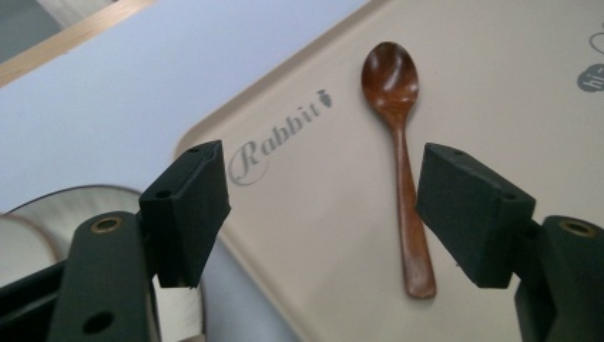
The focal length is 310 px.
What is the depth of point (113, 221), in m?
0.07
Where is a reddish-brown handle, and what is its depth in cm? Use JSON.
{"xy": [418, 274], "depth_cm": 16.6}
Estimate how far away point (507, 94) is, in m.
0.22
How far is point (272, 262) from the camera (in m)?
0.18
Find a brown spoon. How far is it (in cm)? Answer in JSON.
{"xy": [389, 79], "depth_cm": 22.9}
